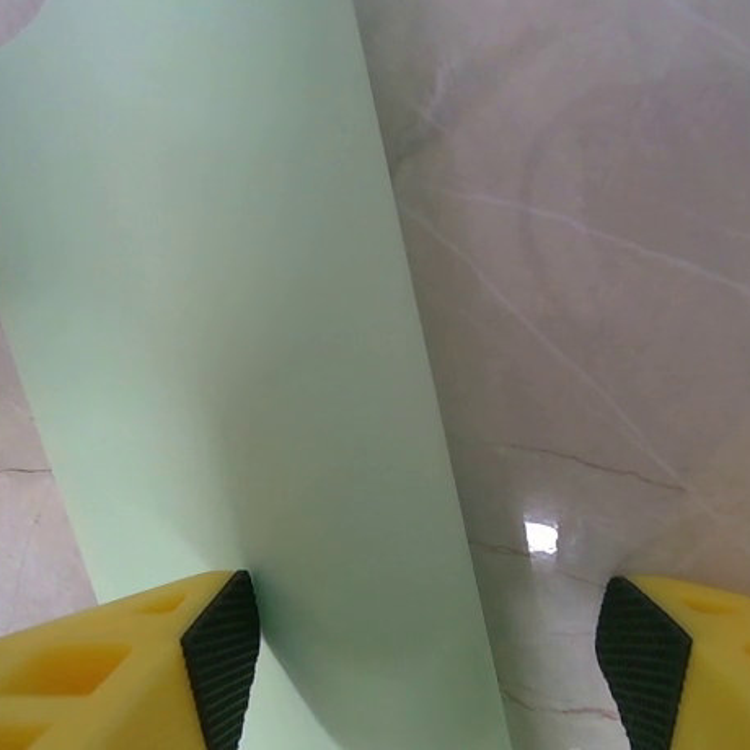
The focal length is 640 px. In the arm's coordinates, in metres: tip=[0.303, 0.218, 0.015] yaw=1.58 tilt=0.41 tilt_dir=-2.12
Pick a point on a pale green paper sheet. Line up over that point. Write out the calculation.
Pale green paper sheet: at (165, 154)
Going straight down, the gripper lands at: (445, 584)
Gap right in the image: about -0.042 m
Gap up in the image: about 0.064 m
Image right, in the arm's axes = (cos(yaw), sin(yaw)) = (cos(1.58), sin(1.58)) = (-0.009, 1.000)
Image up, in the arm's axes = (-sin(yaw), cos(yaw)) = (-1.000, -0.009)
Move = gap right * image right + gap up * image up = -0.042 * (-0.009, 1.000) + 0.064 * (-1.000, -0.009) = (-0.064, -0.043) m
Goal = tip + move = (0.303, 0.218) + (-0.064, -0.043) = (0.239, 0.175) m
Length of the move = sqrt((-0.064)^2 + (-0.043)^2) = 0.077 m
Lined up to begin with (within 0.02 m)? 0.077 >= 0.02, so no
